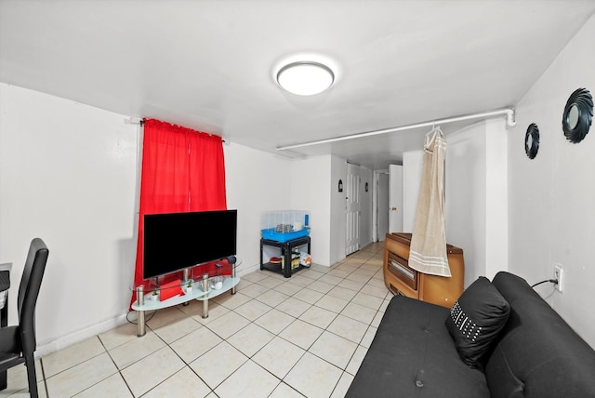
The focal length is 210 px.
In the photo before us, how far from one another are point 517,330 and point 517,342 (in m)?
0.07

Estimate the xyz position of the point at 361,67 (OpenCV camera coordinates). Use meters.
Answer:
(0.41, -0.86, 1.38)

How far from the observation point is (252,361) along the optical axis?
1.71 m

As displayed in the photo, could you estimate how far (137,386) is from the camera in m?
1.47

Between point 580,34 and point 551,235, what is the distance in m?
1.11

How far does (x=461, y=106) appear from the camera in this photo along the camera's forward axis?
196 centimetres

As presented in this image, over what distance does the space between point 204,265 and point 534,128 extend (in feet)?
11.5

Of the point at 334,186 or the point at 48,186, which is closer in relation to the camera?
the point at 48,186

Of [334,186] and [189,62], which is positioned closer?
[189,62]

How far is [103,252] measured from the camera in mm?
2078

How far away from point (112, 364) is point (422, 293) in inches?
114

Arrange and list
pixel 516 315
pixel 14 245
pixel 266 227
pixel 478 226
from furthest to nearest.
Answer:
pixel 266 227, pixel 478 226, pixel 14 245, pixel 516 315

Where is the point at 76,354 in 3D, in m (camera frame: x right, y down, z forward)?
(-1.85, 1.30, 1.77)

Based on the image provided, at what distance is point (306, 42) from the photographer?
1.16 meters

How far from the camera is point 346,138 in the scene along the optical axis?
2.87 meters

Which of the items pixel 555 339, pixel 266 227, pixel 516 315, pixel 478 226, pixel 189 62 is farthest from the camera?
pixel 266 227

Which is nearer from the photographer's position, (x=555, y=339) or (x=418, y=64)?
(x=555, y=339)

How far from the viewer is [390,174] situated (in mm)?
4449

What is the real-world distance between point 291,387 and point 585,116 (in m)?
2.28

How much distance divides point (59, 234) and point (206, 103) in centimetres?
172

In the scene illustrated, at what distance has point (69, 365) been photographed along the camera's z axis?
164 cm

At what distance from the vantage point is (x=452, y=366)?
1.13 meters

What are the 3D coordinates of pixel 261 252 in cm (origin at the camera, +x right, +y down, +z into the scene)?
(-64, 95, 377)
